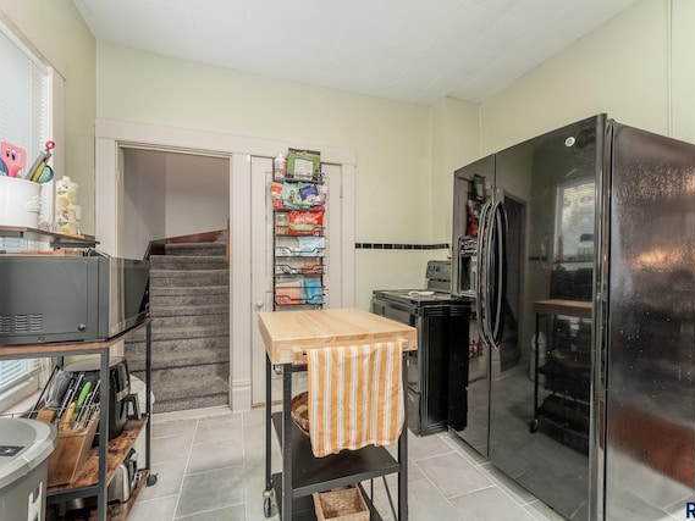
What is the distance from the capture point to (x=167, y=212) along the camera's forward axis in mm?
5033

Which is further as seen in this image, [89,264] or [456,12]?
[456,12]

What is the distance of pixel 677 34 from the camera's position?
5.97 feet

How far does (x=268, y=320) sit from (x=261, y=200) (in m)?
1.61

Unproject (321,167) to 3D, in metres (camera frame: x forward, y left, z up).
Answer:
(3.01, 0.22, 0.81)

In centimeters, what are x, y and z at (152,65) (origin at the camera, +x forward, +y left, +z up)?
(255, 144, 144)

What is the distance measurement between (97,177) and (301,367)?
2104 millimetres

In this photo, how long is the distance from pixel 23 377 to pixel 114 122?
67.7 inches

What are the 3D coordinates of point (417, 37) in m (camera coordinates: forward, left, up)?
(2.34, -0.47, 1.52)

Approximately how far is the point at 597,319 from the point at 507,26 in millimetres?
1937

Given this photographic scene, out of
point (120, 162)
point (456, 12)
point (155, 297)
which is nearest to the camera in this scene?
point (456, 12)

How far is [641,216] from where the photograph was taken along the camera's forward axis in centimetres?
146

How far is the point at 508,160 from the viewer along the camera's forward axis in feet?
5.98

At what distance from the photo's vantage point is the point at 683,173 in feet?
5.22

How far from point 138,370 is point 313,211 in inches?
87.8

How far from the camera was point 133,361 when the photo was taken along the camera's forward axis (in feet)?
10.9

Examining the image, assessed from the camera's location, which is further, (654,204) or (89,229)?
(89,229)

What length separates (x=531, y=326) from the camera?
1.66m

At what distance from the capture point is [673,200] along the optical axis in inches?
61.3

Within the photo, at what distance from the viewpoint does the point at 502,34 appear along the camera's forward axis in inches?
90.6

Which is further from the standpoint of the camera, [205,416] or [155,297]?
[155,297]

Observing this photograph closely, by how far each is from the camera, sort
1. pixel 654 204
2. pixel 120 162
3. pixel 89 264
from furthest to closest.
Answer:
1. pixel 120 162
2. pixel 654 204
3. pixel 89 264

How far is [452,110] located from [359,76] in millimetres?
941
